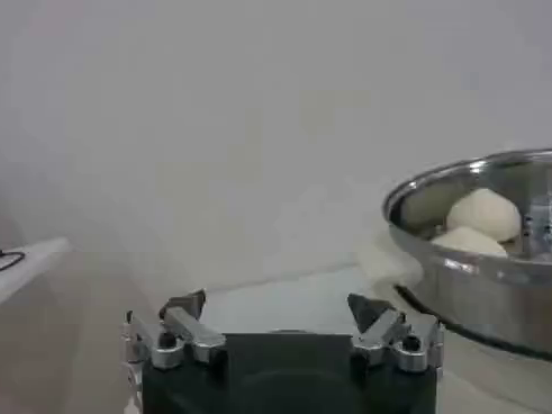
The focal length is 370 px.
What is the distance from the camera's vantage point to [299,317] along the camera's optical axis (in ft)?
2.051

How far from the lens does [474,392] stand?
32.2 cm

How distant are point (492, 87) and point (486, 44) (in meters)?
0.070

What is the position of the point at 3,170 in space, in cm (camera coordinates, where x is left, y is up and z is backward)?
(55.4, 7.4, -72.7)

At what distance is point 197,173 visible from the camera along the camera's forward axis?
0.711m

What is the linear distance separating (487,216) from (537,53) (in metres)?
0.377

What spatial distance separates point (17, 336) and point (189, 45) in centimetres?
79.1

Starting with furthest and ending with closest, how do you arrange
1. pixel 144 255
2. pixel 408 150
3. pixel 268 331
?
pixel 144 255 > pixel 408 150 > pixel 268 331

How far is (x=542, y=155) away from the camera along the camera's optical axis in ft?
1.432

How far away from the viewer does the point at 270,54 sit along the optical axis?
2.090 feet

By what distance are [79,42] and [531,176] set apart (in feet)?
2.388

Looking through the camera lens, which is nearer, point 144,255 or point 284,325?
point 284,325

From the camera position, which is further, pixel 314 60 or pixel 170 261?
pixel 170 261

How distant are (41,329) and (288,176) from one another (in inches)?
27.26

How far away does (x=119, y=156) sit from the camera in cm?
70.9

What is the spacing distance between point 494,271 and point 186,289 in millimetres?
655

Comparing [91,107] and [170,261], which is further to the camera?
[170,261]

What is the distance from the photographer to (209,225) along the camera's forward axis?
74.5cm

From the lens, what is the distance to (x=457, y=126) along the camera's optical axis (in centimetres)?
65.5

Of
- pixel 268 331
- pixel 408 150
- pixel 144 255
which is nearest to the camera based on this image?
pixel 268 331

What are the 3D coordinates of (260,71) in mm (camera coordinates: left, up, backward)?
(28, 237, -647)

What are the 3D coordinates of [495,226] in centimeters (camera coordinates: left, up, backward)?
(-23.5, -2.1, -40.6)

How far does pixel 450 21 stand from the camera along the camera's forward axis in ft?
1.980
